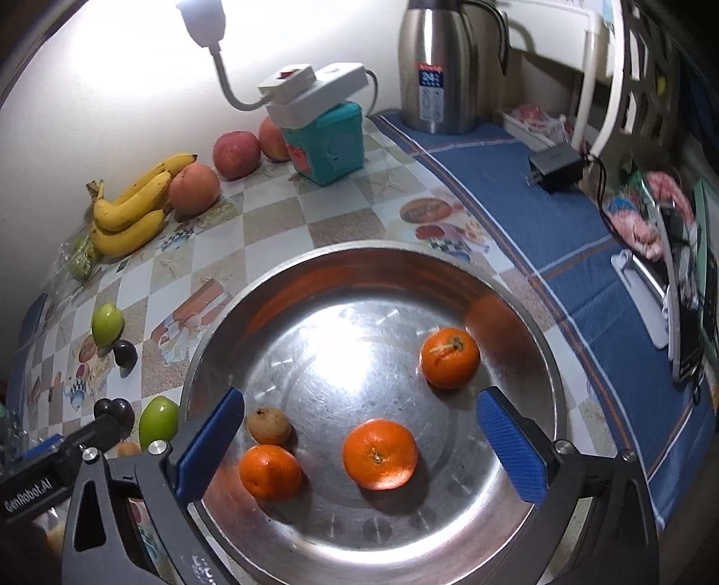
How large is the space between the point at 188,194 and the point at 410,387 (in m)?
0.333

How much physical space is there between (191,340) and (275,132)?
288 millimetres

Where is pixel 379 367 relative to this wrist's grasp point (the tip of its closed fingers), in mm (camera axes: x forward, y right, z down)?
(52, 13, 2)

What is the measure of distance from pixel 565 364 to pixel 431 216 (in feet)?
0.582

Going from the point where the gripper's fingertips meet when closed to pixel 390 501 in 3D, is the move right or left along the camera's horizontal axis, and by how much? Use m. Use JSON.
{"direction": "right", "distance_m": 0.018}

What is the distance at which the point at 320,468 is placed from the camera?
0.493ft

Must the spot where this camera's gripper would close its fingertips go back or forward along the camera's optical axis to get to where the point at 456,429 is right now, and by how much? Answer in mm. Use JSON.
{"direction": "forward", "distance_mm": 23}

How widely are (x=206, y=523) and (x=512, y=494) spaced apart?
17.8cm

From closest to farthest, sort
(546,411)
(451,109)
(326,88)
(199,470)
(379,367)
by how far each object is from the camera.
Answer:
(199,470)
(546,411)
(379,367)
(326,88)
(451,109)

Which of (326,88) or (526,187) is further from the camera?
(526,187)

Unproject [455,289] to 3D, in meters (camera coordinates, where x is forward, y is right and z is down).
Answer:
(0.181, 0.067, -0.014)

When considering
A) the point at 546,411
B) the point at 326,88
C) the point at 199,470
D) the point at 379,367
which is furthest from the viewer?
the point at 326,88

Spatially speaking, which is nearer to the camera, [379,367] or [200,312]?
[379,367]

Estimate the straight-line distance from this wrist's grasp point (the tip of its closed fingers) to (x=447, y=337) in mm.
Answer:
60

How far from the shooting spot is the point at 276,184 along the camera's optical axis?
31.5 cm

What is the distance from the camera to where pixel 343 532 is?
4.97 inches

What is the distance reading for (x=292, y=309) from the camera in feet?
0.661

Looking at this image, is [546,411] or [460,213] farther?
[460,213]

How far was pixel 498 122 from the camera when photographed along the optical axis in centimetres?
41.1

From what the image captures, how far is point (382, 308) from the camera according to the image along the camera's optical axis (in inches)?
7.92

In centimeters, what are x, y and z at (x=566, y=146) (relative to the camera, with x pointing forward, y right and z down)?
(22.1, 25.8, -20.2)

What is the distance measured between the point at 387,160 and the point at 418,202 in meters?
0.101

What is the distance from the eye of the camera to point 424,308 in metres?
0.195

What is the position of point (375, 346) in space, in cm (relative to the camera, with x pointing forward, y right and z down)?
(18.9, 1.2, 2.6)

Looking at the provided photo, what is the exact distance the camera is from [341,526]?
129mm

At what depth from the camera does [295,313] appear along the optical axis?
20.2 centimetres

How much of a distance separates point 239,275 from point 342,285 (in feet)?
0.346
